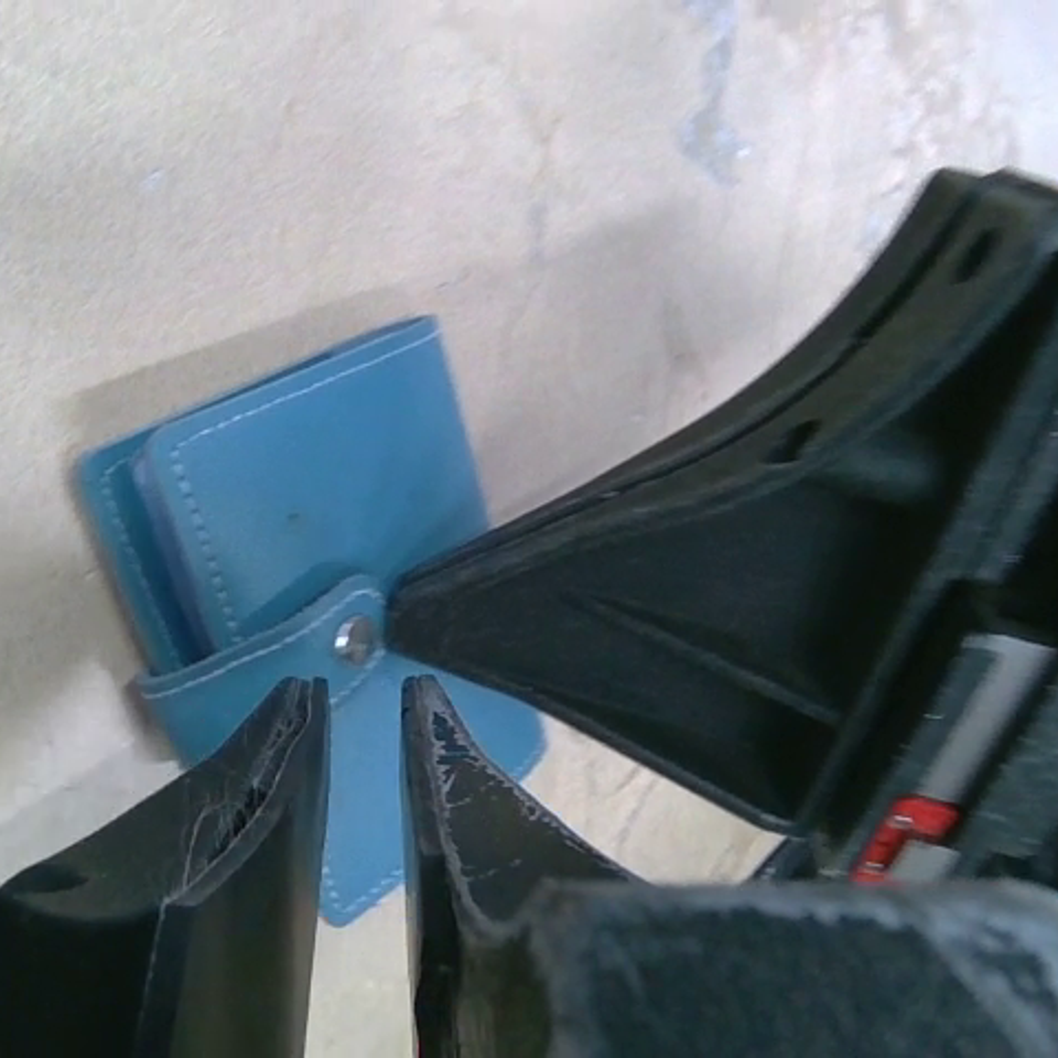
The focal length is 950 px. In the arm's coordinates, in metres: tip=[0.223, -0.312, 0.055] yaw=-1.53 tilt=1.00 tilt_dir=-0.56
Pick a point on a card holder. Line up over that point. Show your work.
Card holder: at (265, 505)
Spot straight below the gripper: (213, 655)
Offset right in the image ≈ 0.000 m
Offset up in the image ≈ 0.029 m
Image right, in the arm's axes = (cos(yaw), sin(yaw)) = (cos(-1.53), sin(-1.53)) = (0.041, -0.999)
Image up, in the arm's axes = (-sin(yaw), cos(yaw)) = (0.999, 0.041)
Move = offset right · image right + offset up · image up = 0.000 · (0.041, -0.999) + 0.029 · (0.999, 0.041) = (0.029, 0.001) m
Target = tip + move = (0.223, -0.312) + (0.029, 0.001) = (0.252, -0.311) m
Length of the move = √(0.029² + 0.001²) = 0.029 m
Lined up to begin with (within 0.02 m)? 0.029 ≥ 0.02, so no
